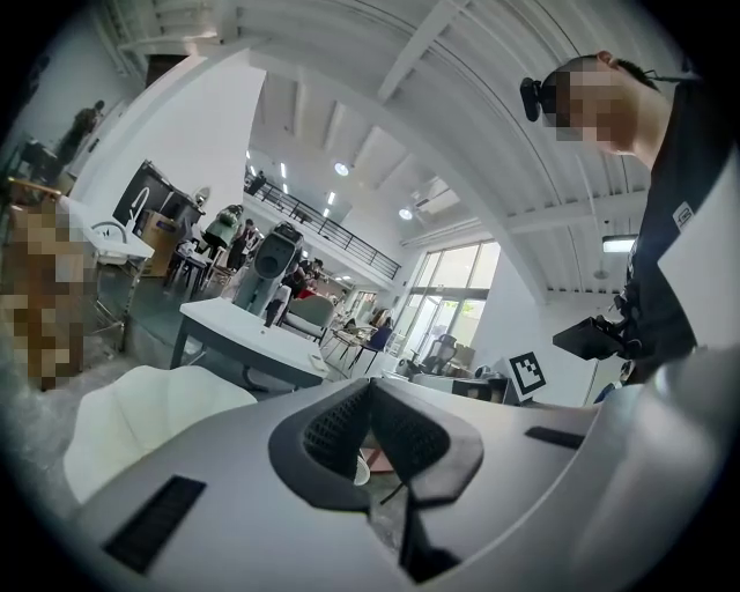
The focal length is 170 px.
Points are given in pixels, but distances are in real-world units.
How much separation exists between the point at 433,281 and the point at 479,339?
3424mm

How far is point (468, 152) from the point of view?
151.0 centimetres

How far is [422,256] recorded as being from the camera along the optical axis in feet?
25.541

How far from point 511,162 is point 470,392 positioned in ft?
7.805

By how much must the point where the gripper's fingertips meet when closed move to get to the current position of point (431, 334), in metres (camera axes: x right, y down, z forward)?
(2.197, 1.449, 5.656)

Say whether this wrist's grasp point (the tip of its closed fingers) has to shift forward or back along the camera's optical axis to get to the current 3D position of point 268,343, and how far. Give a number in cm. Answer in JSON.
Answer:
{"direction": "forward", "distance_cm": 74.0}

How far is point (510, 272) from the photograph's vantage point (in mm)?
3963

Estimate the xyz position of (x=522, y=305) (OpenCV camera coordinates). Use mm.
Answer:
(3649, 345, 3372)

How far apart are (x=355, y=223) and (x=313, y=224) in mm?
1778

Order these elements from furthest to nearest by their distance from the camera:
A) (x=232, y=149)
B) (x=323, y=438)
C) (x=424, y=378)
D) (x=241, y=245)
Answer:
(x=241, y=245), (x=232, y=149), (x=424, y=378), (x=323, y=438)

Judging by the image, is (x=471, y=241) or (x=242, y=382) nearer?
(x=242, y=382)

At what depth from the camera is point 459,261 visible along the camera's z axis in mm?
6150

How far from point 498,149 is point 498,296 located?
383.4cm

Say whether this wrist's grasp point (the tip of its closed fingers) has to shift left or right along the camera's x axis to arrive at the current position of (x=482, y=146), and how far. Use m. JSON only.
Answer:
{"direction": "right", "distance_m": 1.224}

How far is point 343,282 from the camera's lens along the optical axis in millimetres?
7378

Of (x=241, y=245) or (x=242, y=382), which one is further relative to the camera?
(x=241, y=245)

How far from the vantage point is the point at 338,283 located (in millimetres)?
7257

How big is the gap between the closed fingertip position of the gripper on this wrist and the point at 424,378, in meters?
0.162

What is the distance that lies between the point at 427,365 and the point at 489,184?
311.1 centimetres

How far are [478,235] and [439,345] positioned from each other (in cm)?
434.9

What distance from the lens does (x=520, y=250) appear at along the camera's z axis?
2.214 m

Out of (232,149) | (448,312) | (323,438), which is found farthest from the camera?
(448,312)

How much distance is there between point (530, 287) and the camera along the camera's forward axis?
278.0 cm

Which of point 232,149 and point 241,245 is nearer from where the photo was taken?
point 232,149

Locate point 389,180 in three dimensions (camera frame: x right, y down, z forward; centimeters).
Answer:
(70.3, -367.5, 525.9)

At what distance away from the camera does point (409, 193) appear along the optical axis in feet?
18.034

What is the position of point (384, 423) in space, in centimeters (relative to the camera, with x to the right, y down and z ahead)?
(0.9, 7.6, 8.6)
